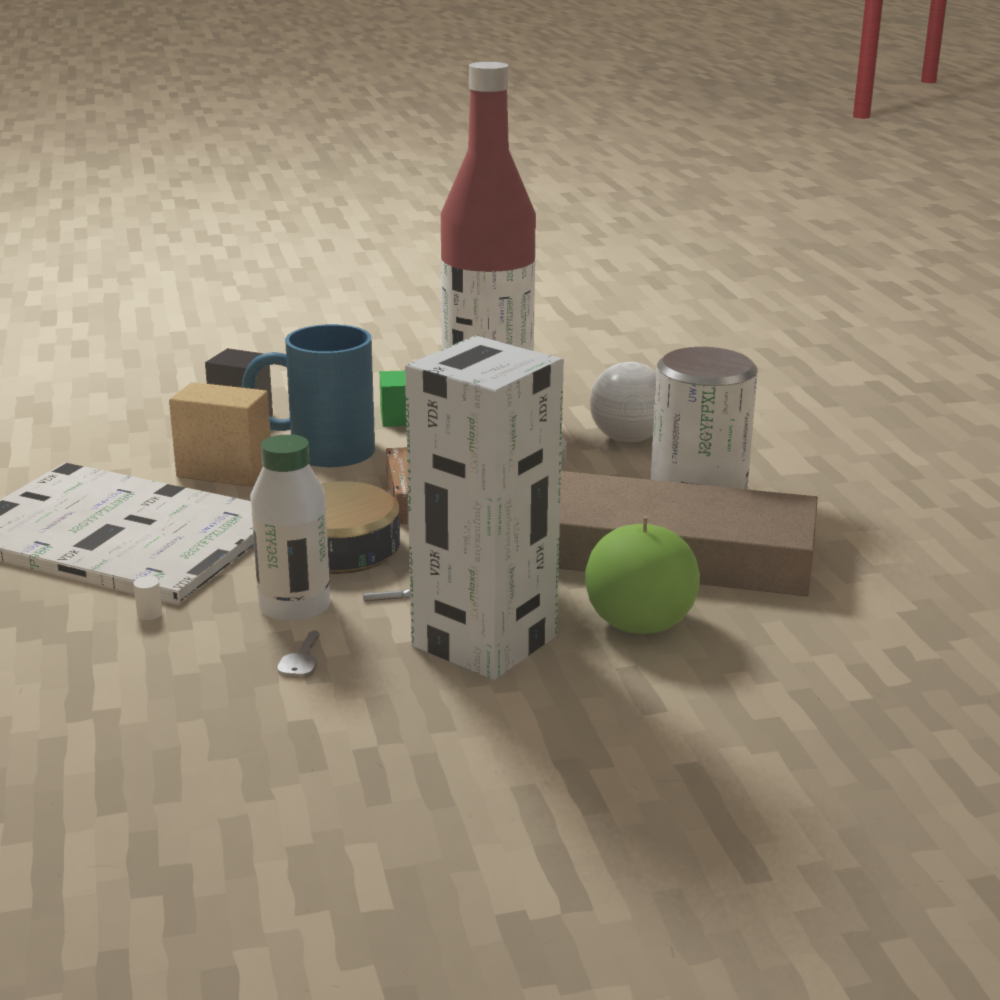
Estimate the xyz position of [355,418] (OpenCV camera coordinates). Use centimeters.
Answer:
(-11.5, -6.5, 118.9)

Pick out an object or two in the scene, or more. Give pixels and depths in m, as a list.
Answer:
- can [704, 417]: 1.087 m

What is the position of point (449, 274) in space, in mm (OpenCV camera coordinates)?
(-40, -179, 1188)

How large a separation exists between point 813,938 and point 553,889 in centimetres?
12.7

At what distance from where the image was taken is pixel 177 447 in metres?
1.17

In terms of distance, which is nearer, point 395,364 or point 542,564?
point 542,564

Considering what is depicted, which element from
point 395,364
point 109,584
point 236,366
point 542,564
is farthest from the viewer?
point 395,364

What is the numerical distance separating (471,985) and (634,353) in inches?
33.56

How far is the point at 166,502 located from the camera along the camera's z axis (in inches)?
43.90

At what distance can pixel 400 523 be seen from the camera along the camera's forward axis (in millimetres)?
1107

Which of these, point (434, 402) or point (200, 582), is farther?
point (200, 582)

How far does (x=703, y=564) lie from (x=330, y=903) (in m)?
0.39

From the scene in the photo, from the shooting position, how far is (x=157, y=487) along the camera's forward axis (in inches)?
44.82

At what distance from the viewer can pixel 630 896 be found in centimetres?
74.0

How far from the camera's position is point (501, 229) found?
1.16 meters

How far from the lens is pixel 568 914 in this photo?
0.73m

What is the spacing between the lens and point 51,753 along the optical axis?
0.84 metres

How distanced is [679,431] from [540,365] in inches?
10.04
